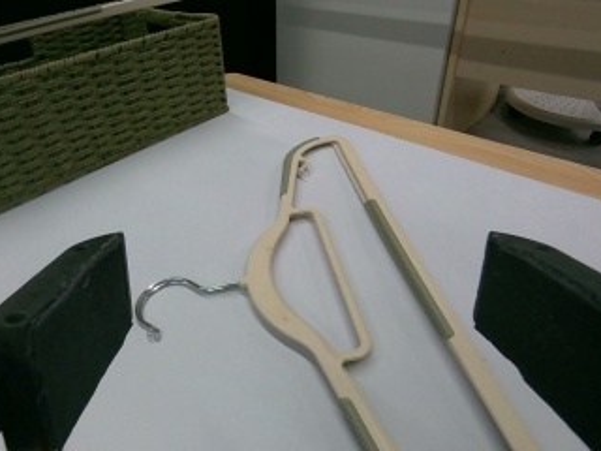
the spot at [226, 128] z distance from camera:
514 millimeters
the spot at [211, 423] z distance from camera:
223 millimeters
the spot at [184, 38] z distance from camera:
463 millimeters
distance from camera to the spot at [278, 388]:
240 millimeters
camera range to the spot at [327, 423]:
224 millimeters
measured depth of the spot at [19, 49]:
549 millimeters
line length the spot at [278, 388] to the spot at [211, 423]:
43 millimeters
